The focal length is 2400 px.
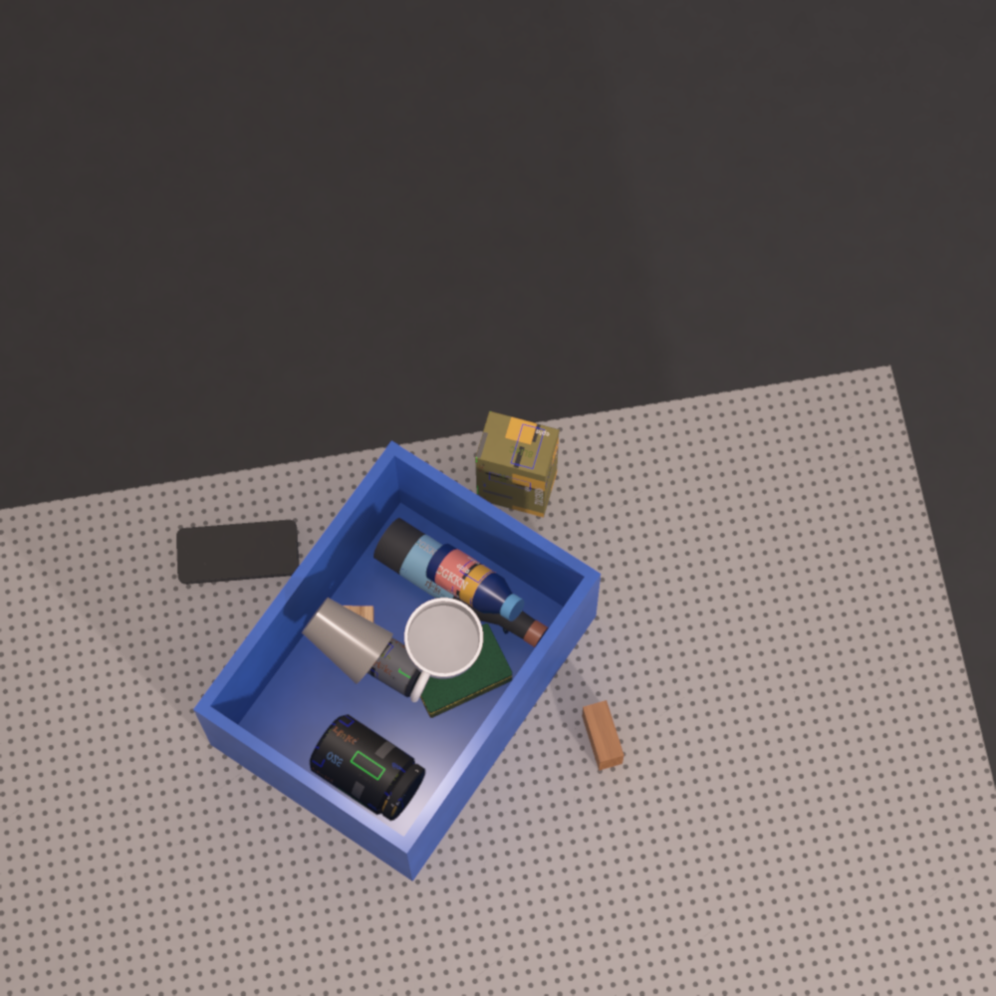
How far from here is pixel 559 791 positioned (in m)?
2.90

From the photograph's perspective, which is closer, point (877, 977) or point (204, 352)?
point (877, 977)

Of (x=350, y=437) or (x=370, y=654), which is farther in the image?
(x=350, y=437)

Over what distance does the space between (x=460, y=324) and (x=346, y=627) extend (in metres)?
1.13

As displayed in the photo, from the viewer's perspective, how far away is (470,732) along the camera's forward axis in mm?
2925

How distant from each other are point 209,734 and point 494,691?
353 millimetres

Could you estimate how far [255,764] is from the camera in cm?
283.5

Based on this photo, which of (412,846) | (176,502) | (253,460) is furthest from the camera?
(253,460)

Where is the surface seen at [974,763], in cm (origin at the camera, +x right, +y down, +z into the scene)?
(57.9, 32.2, 291.2)

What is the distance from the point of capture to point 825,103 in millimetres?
3947

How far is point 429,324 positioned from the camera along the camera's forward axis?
12.522 ft

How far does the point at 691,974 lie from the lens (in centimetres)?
282.8

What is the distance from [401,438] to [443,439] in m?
0.70

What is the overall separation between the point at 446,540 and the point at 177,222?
1.10m

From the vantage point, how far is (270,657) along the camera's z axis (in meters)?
2.89

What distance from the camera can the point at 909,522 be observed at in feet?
9.90

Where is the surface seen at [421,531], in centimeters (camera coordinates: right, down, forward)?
(-9.6, 4.2, 301.3)
